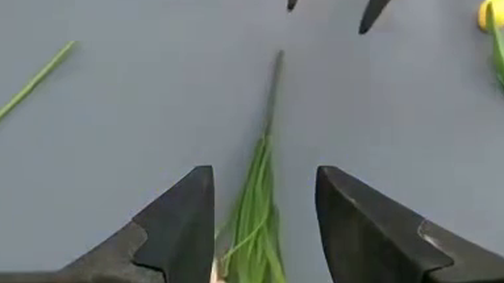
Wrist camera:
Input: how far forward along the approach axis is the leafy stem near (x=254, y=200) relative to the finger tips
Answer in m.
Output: 0.165 m
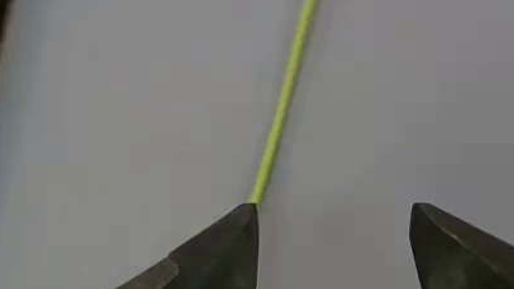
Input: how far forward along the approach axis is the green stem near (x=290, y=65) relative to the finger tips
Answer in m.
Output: 0.086 m
